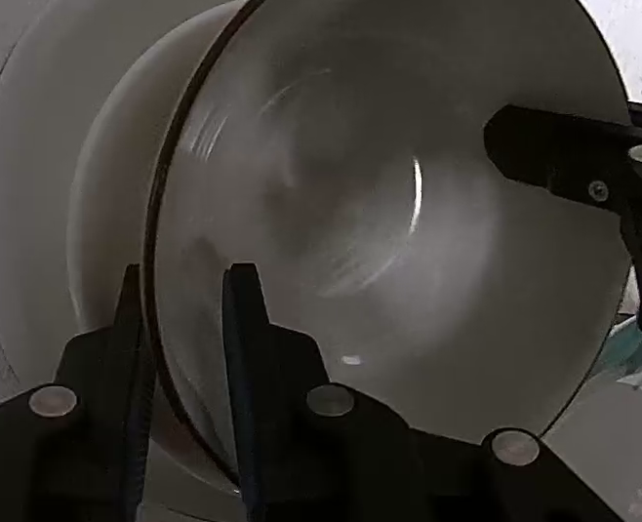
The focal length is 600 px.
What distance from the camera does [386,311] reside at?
170mm

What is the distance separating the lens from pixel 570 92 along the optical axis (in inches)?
5.78

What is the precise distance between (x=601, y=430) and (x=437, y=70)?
237 mm

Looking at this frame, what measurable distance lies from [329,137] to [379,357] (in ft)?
0.205

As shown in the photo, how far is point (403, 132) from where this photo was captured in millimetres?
160

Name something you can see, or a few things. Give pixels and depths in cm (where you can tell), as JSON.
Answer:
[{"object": "dark-rimmed white ceramic bowl", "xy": [388, 180], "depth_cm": 16.4}, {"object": "white plate", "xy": [32, 141]}]

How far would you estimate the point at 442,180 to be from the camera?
0.168 meters

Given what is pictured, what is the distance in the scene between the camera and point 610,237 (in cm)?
15.4

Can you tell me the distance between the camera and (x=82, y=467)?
6.9cm

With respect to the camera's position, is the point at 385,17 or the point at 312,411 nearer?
the point at 312,411

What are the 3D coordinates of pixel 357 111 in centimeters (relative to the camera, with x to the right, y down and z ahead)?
(1.0, -3.8, 15.4)

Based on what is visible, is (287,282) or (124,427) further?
(287,282)

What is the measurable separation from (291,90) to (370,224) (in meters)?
0.043

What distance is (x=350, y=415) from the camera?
7.8cm

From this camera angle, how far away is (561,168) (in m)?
0.146

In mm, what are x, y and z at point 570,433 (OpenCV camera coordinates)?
(127, 90, 280)

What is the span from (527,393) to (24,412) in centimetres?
13.2
